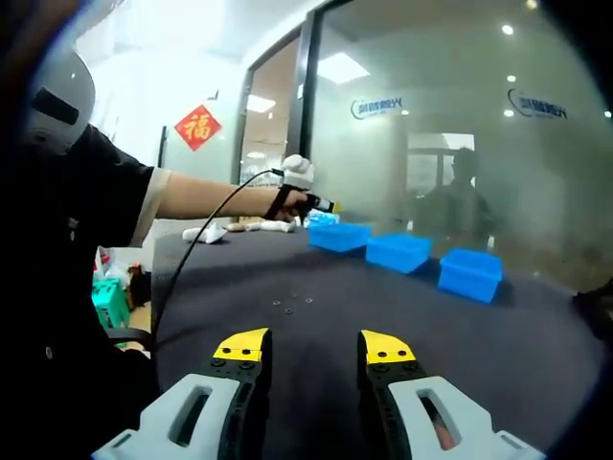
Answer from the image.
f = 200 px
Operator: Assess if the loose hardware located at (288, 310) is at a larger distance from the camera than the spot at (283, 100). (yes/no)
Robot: No.
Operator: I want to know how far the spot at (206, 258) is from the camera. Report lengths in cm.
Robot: Its depth is about 40.0 centimetres.
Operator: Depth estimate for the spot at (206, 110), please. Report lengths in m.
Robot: 1.362 metres from the camera.
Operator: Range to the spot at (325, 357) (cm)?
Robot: That's 15.9 centimetres.
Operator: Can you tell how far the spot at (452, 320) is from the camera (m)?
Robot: About 0.205 metres.
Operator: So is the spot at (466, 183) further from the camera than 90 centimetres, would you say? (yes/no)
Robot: No.
